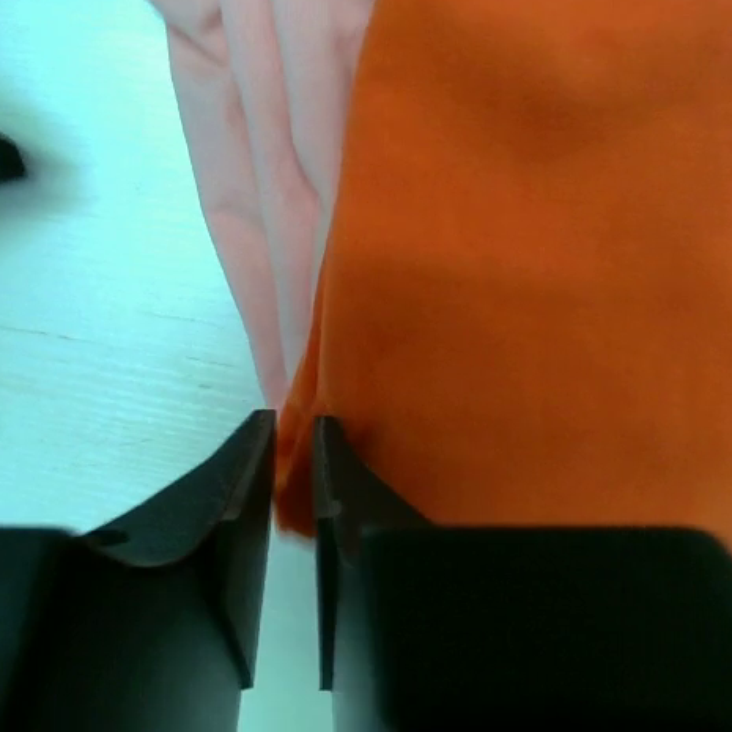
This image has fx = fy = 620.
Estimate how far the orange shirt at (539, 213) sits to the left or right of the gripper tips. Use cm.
6.5 to the right

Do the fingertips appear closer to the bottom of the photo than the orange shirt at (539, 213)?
yes

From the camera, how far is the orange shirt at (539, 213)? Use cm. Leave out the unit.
16.5

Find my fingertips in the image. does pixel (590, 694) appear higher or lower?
lower

